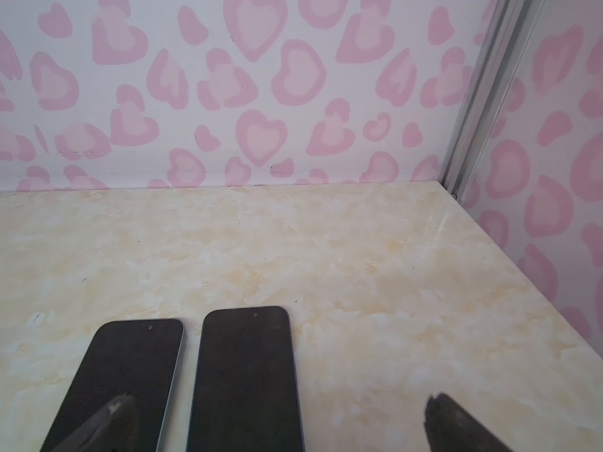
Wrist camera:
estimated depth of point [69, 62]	14.0 inches
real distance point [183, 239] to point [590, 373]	14.8 inches
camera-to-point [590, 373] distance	9.3 inches
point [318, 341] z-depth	9.5 inches
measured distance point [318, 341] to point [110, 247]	9.7 inches
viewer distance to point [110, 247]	12.4 inches
